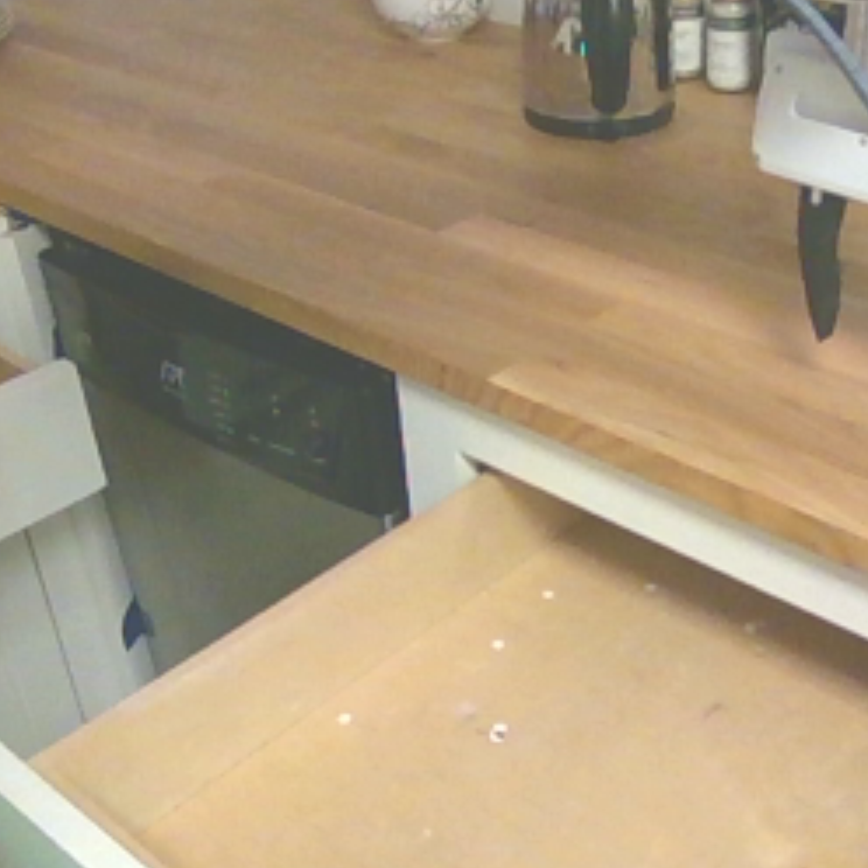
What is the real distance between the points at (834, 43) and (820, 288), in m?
0.141
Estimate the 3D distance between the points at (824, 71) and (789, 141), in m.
0.048
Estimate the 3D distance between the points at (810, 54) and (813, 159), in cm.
5.7
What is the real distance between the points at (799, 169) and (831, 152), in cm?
2.5
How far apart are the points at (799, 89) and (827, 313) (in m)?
0.134
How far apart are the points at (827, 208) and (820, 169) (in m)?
0.026
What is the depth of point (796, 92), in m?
0.759
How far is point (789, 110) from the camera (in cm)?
76.4
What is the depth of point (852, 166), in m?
0.748
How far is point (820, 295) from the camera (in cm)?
80.8
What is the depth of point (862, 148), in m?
0.739
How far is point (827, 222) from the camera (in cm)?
78.3
